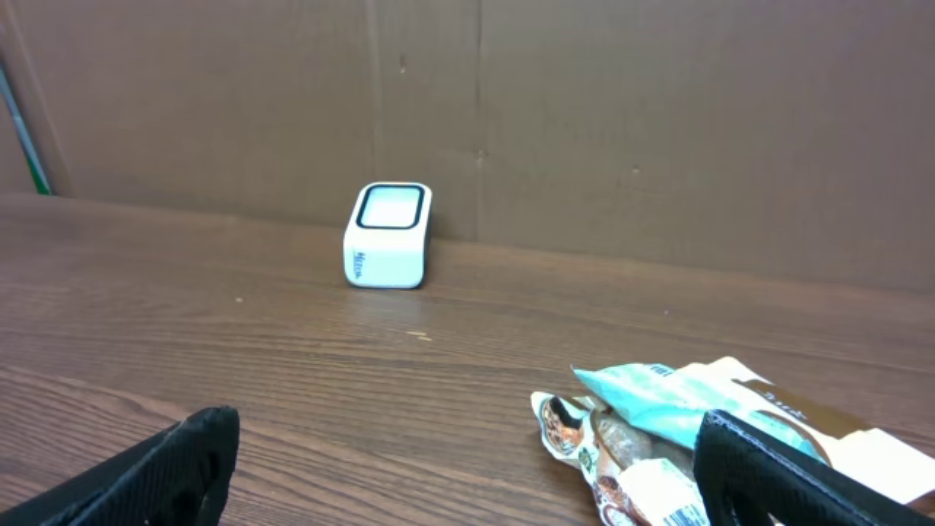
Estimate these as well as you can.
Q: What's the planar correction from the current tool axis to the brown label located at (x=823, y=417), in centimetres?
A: 25.9 right, then 17.2 down
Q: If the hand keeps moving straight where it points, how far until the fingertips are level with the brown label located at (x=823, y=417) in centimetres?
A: 19.2
